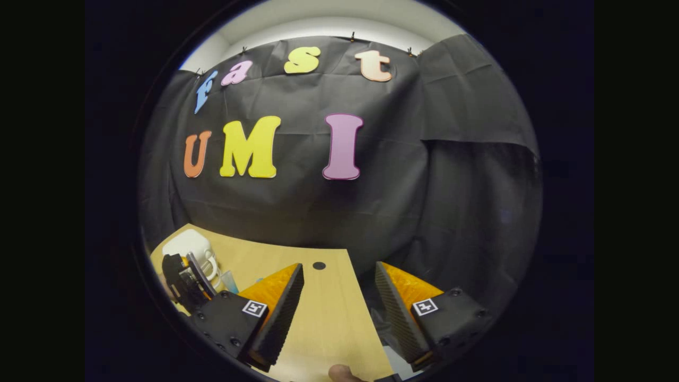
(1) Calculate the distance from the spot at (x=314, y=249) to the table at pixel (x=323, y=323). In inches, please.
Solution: about 17.7 inches
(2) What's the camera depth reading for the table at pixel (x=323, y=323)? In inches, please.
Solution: about 15.5 inches
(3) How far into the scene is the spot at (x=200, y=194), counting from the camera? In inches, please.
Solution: about 27.0 inches
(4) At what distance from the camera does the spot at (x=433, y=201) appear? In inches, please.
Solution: about 28.6 inches
